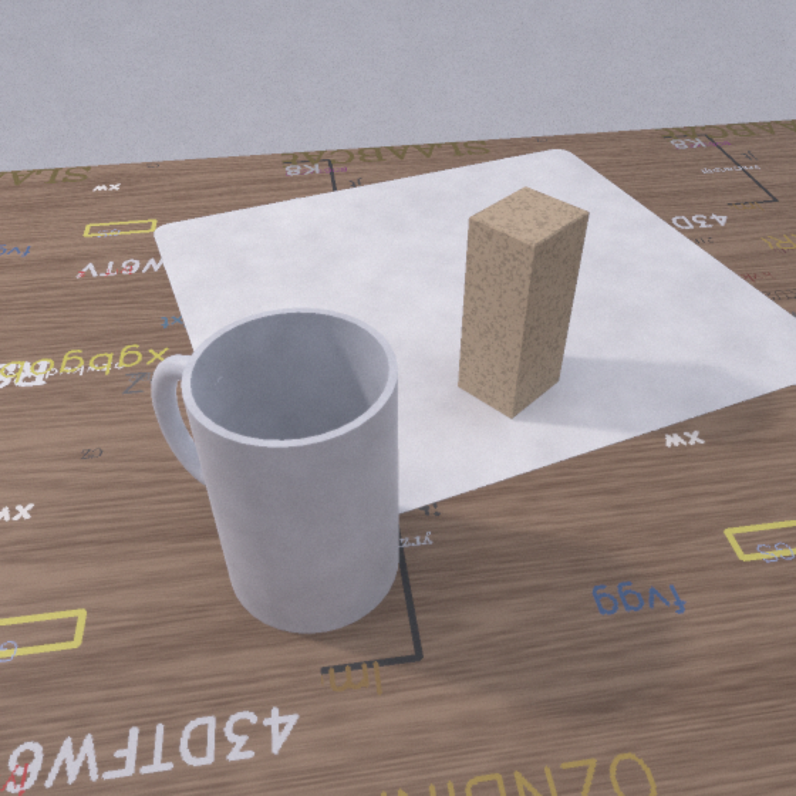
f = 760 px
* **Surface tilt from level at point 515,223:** 0 degrees
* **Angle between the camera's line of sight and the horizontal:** 42 degrees
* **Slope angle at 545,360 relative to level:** 90 degrees
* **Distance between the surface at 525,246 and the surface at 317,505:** 15.4 cm
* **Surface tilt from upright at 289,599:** 0 degrees
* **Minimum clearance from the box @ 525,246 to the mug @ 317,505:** 9.3 cm
